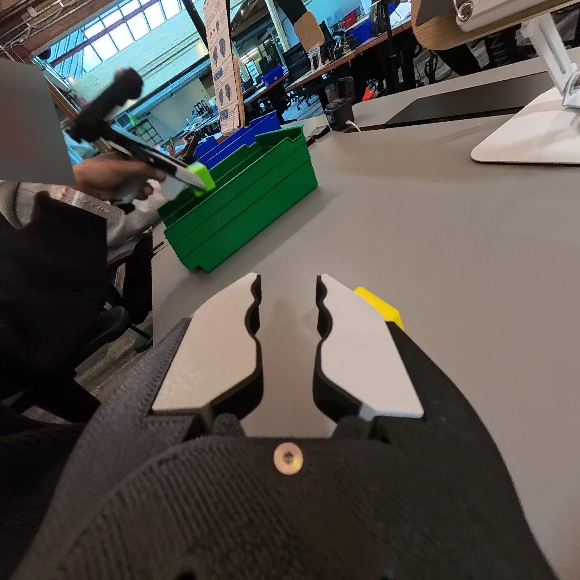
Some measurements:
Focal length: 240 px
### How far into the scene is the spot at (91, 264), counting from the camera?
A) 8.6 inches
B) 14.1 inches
B) 14.1 inches

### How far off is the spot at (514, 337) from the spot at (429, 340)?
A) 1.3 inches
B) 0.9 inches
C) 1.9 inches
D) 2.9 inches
C) 1.9 inches

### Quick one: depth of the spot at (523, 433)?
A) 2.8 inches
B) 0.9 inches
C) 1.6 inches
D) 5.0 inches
D) 5.0 inches

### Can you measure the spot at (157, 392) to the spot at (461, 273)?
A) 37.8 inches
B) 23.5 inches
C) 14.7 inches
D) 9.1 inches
D) 9.1 inches

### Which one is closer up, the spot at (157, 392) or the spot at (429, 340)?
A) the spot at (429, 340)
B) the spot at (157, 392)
B) the spot at (157, 392)

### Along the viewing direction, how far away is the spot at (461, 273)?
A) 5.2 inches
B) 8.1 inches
B) 8.1 inches

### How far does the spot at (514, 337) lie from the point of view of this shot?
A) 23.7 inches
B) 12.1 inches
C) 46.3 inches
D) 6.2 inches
D) 6.2 inches

